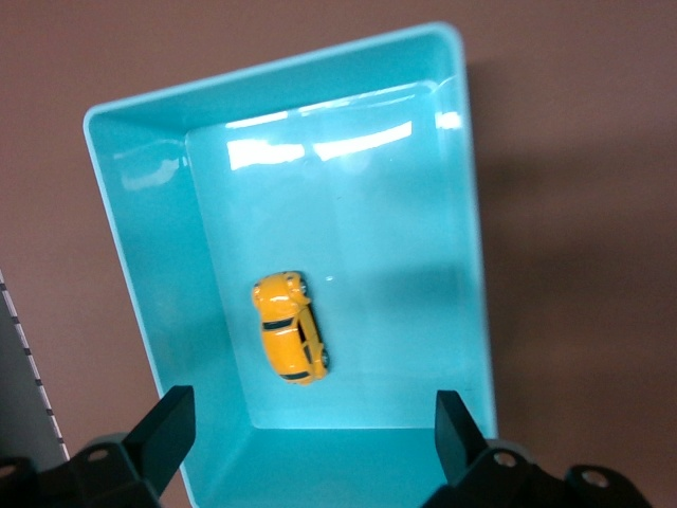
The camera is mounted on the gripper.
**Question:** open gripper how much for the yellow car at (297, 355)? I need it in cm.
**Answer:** 4.7 cm

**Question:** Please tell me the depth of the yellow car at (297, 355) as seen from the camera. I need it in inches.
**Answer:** 13.8 in

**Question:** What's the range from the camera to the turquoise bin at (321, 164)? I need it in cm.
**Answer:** 34.1 cm

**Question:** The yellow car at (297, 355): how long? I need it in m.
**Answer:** 0.102 m

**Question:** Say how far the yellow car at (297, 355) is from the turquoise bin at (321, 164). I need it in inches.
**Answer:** 6.4 in

